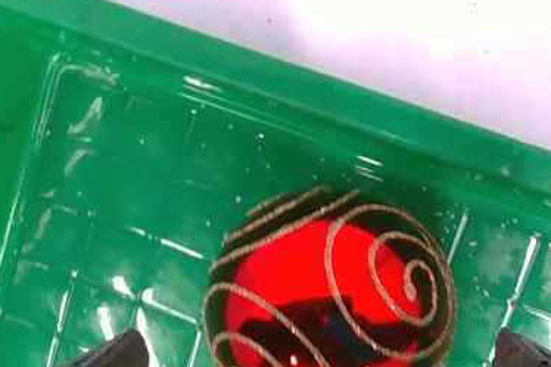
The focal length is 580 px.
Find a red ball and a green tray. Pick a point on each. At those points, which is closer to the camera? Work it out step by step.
Red ball: pixel (330, 302), depth: about 15.0 cm
Green tray: pixel (68, 148), depth: about 22.4 cm
Comparison: 15.0 < 22.4
Closer to the camera: red ball
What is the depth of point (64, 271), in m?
0.23
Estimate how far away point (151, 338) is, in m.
0.23
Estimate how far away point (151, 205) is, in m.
0.22
